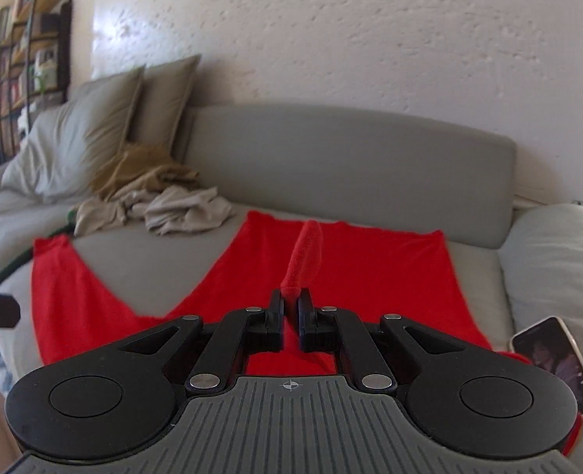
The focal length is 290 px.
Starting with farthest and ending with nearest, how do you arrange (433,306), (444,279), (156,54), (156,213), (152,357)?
1. (156,54)
2. (156,213)
3. (444,279)
4. (433,306)
5. (152,357)

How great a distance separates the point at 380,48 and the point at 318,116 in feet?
0.848

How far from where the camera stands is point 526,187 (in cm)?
57.9

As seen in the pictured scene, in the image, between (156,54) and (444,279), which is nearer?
(444,279)

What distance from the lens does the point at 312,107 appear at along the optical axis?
677mm

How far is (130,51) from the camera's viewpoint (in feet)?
3.088

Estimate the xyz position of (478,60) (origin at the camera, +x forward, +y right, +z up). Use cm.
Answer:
(51.2, 46.3, 43.7)

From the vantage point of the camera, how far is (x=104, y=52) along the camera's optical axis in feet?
3.307

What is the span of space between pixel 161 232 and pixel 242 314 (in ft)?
1.627

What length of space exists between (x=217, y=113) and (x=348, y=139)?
1.324 feet

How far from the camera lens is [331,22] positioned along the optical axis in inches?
24.68

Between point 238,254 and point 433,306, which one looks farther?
point 238,254

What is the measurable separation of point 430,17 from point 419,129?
325 millimetres

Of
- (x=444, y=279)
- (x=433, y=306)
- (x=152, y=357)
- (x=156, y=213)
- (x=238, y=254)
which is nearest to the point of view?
(x=152, y=357)

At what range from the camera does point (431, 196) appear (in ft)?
1.833

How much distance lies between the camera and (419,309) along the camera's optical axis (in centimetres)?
35.0

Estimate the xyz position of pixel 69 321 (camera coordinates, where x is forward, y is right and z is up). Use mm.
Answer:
(258, -260, -100)

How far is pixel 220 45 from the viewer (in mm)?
785

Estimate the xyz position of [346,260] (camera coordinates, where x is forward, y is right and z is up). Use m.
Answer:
(0.461, 0.088, -0.038)

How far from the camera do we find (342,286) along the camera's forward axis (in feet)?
1.324

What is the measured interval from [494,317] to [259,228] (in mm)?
436

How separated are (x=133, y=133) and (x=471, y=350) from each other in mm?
930

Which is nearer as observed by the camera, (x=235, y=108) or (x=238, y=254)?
(x=238, y=254)
